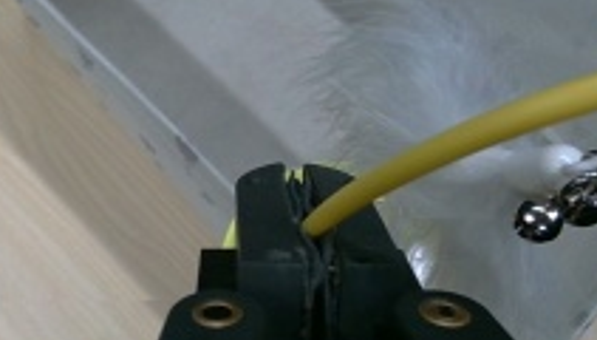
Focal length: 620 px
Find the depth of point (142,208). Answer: 51.4cm
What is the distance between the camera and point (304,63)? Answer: 55.7cm
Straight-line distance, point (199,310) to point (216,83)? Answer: 48.3cm
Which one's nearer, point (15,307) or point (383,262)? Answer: point (383,262)
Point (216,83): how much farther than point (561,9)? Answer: 10.0cm
